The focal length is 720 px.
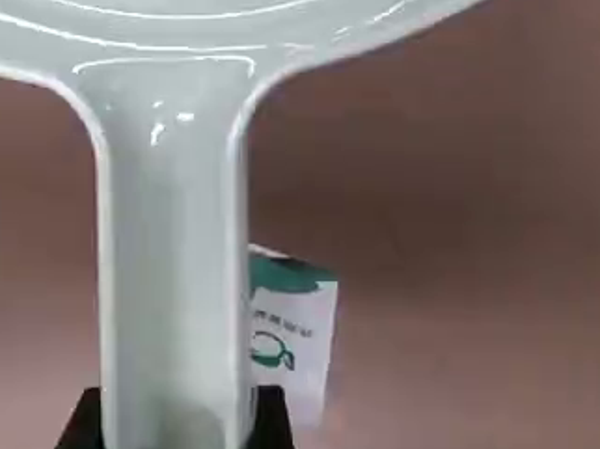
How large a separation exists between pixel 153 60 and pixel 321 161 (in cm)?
19.3

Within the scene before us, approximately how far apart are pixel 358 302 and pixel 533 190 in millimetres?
99

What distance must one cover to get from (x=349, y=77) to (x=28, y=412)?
0.852 feet

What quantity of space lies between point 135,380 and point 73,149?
23.1 cm

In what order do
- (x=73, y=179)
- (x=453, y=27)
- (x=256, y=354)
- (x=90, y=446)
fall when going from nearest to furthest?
(x=90, y=446)
(x=256, y=354)
(x=453, y=27)
(x=73, y=179)

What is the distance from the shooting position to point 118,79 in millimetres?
151

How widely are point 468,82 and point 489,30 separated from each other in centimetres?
2.4

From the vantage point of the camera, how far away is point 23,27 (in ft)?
0.549

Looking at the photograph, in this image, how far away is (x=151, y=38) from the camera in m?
0.170

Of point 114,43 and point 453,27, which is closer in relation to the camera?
point 114,43

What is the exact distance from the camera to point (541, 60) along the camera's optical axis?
1.062ft

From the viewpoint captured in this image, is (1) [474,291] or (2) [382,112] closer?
(2) [382,112]

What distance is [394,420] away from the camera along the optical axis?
1.289ft

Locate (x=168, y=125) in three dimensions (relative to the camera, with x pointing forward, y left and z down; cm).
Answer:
(14.7, 2.7, -2.1)

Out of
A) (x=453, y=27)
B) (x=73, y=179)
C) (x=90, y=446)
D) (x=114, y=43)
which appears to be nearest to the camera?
(x=90, y=446)

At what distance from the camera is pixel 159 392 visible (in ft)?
0.473

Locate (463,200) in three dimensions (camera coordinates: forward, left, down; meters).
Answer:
(0.348, -0.076, -0.012)

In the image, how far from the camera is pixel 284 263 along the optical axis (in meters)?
0.218

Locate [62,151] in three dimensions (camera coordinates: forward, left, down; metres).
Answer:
(0.349, 0.119, -0.036)

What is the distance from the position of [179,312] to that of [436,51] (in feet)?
0.720

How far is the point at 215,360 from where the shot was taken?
0.478 feet

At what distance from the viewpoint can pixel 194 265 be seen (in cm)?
14.6
